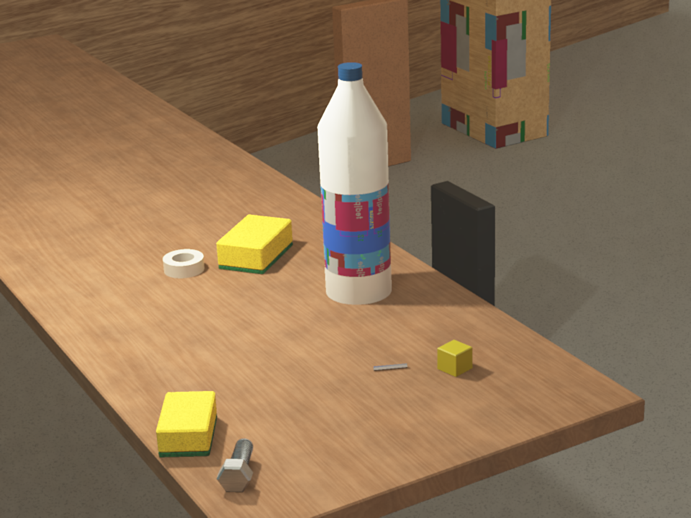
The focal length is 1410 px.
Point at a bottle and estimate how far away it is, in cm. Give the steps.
Pixel: (355, 193)
Endpoints: (350, 62), (357, 303)
Size in the image = sqrt((357 - 350)^2 + (303 - 62)^2) = 241 px
True size: about 31.6 cm
Depth = focal length * true size / size in the image = 1410 * 31.6 / 241 = 184.9 cm
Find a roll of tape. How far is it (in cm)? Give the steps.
Pixel: (183, 263)
Endpoints: (163, 265), (203, 262)
Size in the image = sqrt((203 - 163)^2 + (265 - 262)^2) = 40 px
True size: about 5.5 cm
Depth = focal length * true size / size in the image = 1410 * 5.5 / 40 = 193.9 cm
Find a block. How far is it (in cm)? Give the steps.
Pixel: (455, 357)
Endpoints: (454, 340), (454, 376)
Size in the image = 376 - 340 = 36 px
True size: about 4.4 cm
Depth = focal length * true size / size in the image = 1410 * 4.4 / 36 = 172.3 cm
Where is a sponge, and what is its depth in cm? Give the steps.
Pixel: (186, 424)
Endpoints: (157, 425), (215, 423)
Size in the image = sqrt((215 - 157)^2 + (425 - 423)^2) = 58 px
True size: about 6.4 cm
Depth = focal length * true size / size in the image = 1410 * 6.4 / 58 = 155.6 cm
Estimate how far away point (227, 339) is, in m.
1.779
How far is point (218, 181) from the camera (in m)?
2.293
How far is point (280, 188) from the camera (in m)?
2.253
